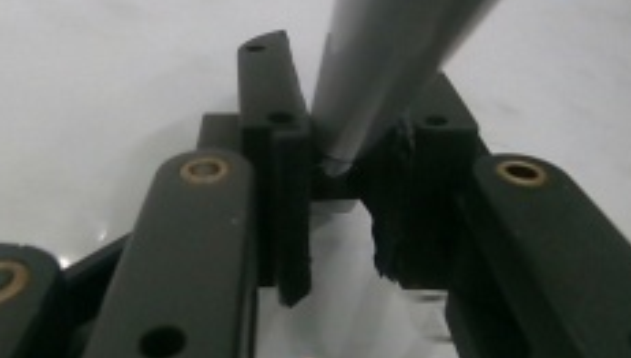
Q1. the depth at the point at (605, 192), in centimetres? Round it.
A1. 17 centimetres

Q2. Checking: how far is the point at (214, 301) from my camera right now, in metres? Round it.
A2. 0.06 metres

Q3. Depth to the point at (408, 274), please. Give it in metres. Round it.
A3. 0.09 metres

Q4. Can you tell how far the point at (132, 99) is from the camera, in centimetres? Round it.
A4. 11 centimetres

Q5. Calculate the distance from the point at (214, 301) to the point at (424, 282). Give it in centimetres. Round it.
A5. 4 centimetres

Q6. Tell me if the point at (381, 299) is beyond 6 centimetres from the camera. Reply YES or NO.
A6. YES

